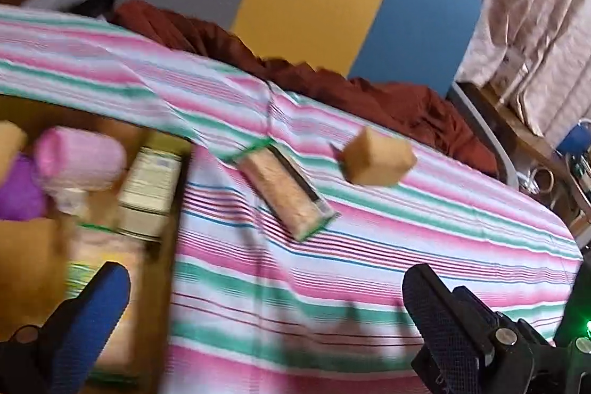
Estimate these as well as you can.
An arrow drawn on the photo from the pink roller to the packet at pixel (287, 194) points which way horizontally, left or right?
Right.
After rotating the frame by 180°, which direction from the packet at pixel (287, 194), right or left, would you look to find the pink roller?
Right.
